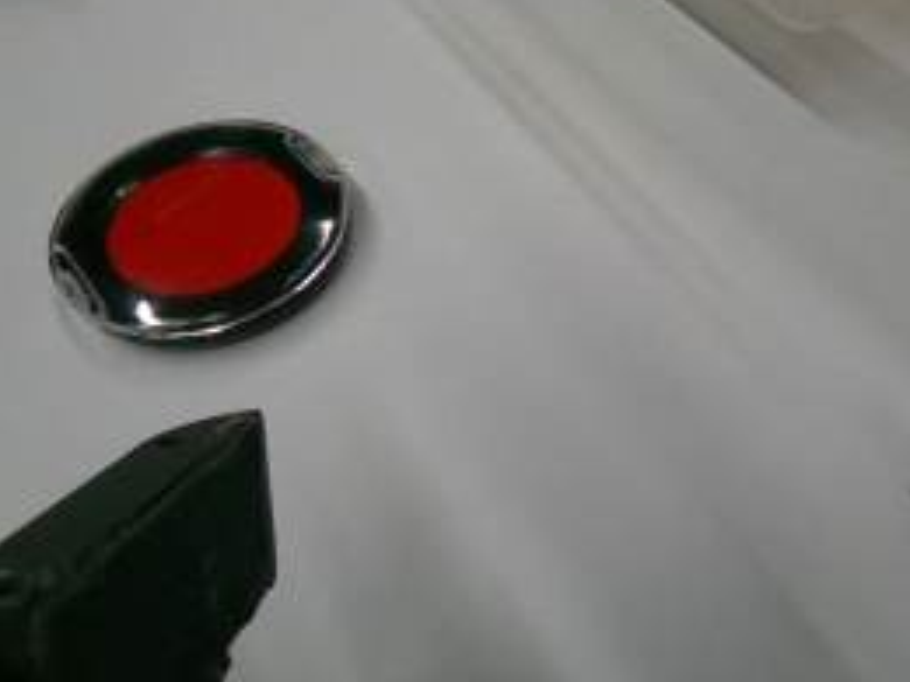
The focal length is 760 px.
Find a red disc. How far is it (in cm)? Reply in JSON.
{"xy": [204, 229], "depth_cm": 16.0}
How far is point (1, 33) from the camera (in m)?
0.212
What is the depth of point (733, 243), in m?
0.169
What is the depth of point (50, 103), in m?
0.195
